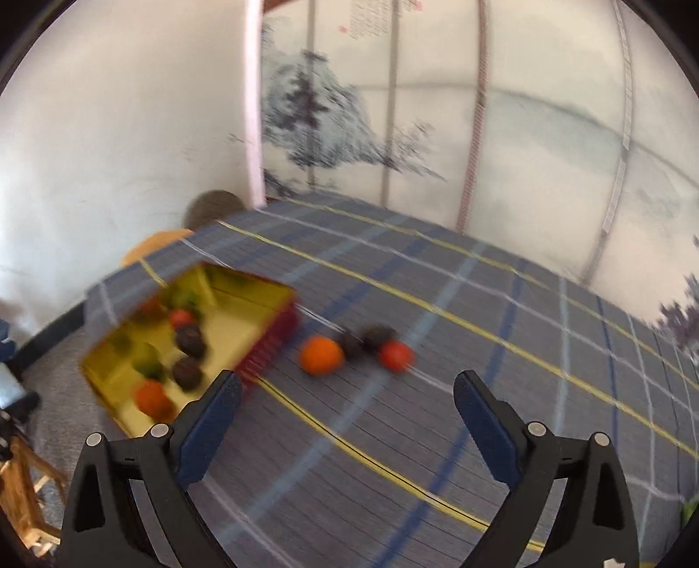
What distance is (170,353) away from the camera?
271mm

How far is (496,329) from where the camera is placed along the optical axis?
1.065ft

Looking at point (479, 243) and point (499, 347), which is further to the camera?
point (479, 243)

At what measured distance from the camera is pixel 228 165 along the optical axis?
1.547m

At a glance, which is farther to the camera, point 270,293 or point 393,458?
point 270,293

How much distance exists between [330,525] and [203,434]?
6.06 inches

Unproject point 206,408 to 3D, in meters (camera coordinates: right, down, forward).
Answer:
(-0.046, 0.037, 0.074)

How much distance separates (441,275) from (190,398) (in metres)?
0.400

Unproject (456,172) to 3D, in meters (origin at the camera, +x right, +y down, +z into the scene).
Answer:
(0.380, -0.435, 0.820)

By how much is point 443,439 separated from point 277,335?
19.0 cm

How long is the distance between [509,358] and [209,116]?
1895 mm

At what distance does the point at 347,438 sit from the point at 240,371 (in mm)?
110

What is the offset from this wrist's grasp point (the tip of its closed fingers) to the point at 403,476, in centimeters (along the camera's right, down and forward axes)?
(4.4, 11.1, 5.2)

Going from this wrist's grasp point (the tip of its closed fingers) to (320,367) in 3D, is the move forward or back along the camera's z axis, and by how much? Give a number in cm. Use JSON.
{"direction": "forward", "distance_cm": 11.6}

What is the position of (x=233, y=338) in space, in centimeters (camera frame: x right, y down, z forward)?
(-13.7, 5.0, 29.8)

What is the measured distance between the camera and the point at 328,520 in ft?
0.493

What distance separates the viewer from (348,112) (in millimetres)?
1098

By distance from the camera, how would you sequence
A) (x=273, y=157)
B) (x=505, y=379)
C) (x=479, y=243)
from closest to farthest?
(x=505, y=379)
(x=479, y=243)
(x=273, y=157)

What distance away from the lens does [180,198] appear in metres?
1.387

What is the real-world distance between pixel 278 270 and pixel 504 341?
35.1cm

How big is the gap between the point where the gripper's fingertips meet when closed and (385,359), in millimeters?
144

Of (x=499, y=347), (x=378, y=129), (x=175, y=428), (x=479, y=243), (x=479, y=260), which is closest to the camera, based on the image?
(x=175, y=428)

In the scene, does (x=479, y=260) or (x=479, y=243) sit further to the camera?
(x=479, y=243)

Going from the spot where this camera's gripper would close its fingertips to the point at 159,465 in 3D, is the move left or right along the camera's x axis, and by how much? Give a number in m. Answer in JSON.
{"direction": "left", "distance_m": 0.049}

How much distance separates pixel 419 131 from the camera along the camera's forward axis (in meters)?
0.895

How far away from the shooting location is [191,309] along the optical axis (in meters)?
0.306

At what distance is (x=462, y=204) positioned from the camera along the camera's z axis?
841 mm
